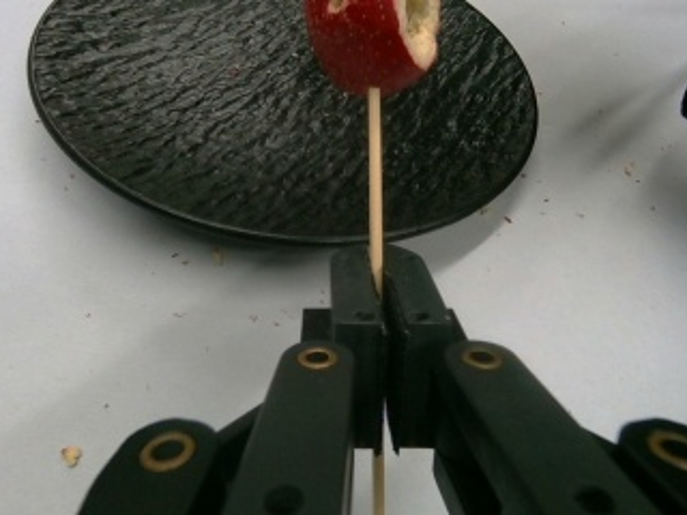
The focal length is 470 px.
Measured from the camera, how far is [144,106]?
0.175 metres

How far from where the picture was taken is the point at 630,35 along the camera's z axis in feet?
0.998

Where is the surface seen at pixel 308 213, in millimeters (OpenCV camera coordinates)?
(-12, -14, 153)

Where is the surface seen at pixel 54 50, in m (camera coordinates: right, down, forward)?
(-0.111, -0.080, 0.173)

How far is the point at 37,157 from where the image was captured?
0.169 meters

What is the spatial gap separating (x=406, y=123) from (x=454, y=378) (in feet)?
0.504

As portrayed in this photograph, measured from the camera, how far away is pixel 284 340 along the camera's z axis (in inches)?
5.72

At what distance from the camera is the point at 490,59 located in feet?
0.733

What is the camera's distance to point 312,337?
84 millimetres

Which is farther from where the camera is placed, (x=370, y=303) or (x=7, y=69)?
(x=7, y=69)

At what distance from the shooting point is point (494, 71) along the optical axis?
0.218m

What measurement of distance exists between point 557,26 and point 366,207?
22.6 cm

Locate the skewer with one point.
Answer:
(374, 170)

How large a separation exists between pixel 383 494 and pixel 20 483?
9.1cm

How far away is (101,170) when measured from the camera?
142 mm

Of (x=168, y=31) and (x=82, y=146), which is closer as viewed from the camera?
(x=82, y=146)

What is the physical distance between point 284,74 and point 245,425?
177 mm

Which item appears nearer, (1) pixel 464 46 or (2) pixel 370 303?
(2) pixel 370 303

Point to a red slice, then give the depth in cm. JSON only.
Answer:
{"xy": [363, 41], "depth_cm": 8.8}
